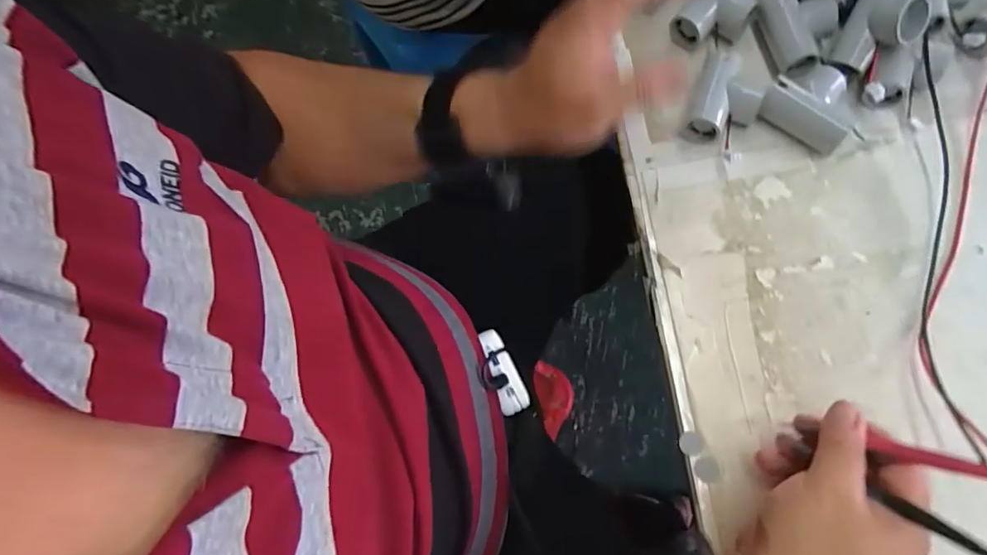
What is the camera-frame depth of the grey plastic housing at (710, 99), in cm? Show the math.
Edges: (721, 47), (702, 140)
Actual size parallel to the image plane ≈ 8.2 cm
Size in pixels = √((721 − 702)² + (140 − 47)²) = 95 px
Focal length ≈ 500 px
Distance from the camera = focal length × actual size ÷ size in pixels = 500 × 8.2 ÷ 95 = 43.2 cm
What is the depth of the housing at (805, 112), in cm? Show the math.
Edges: (765, 90), (844, 141)
Actual size parallel to the image plane ≈ 7.9 cm
Size in pixels = √((844 − 765)² + (141 − 90)²) = 94 px
Distance from the camera = focal length × actual size ÷ size in pixels = 500 × 7.9 ÷ 94 = 42.0 cm
